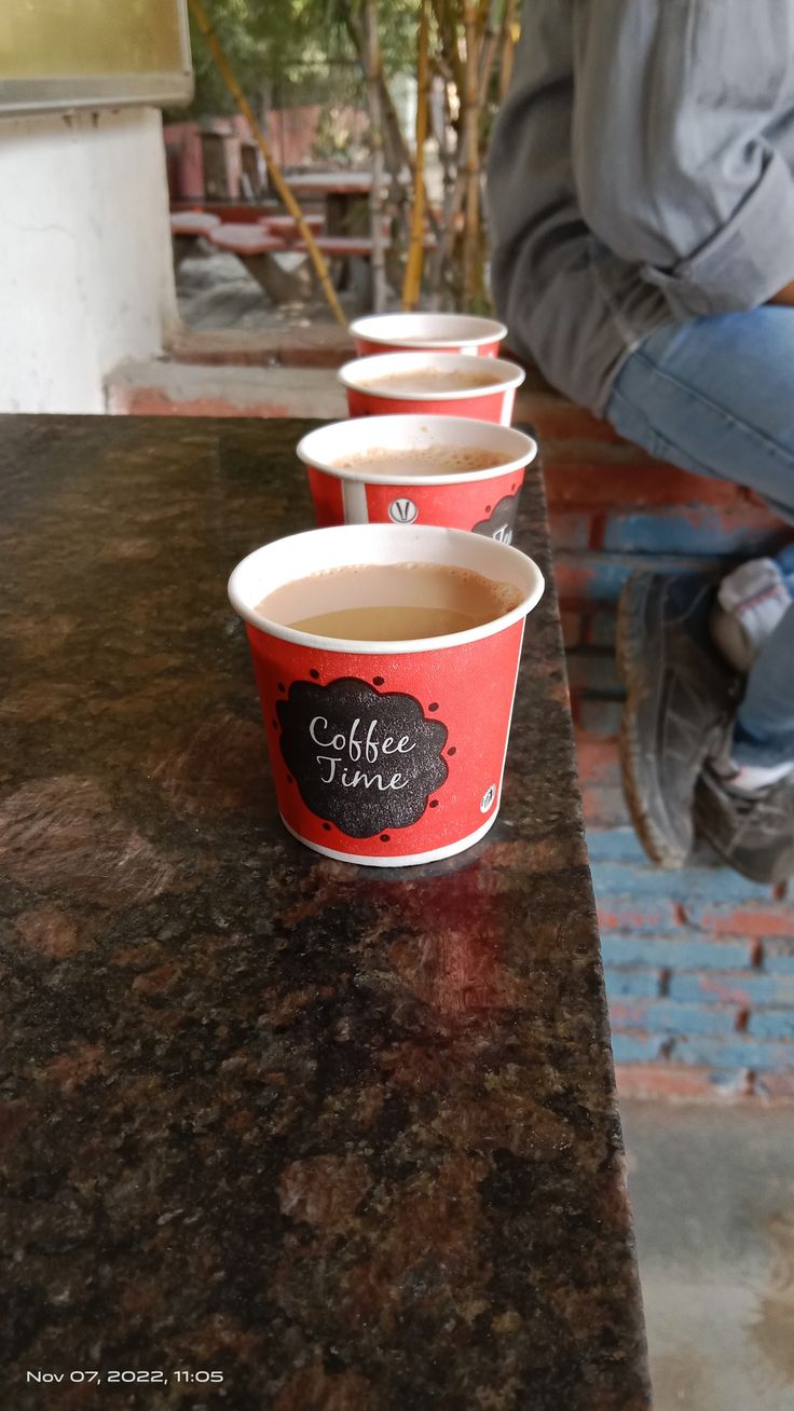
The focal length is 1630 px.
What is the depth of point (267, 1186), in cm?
67.2
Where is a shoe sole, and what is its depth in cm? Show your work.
Location: (631, 733)
Endpoints: (628, 583), (659, 865)
Apparent span = sqrt((659 - 628)^2 + (865 - 583)^2) = 284 px
Actual span ≈ 24.9 cm
Distance from the camera = focal length * actual span / apparent span = 1630 * 24.9 / 284 = 142.9 cm
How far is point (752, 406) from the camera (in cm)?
121.2
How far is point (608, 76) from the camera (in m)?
1.113
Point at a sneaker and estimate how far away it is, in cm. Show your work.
Location: (669, 706)
Endpoints: (666, 866), (671, 578)
Apparent span = sqrt((671 - 666)^2 + (866 - 578)^2) = 288 px
Actual span ≈ 25.1 cm
Distance from the camera = focal length * actual span / apparent span = 1630 * 25.1 / 288 = 142.1 cm
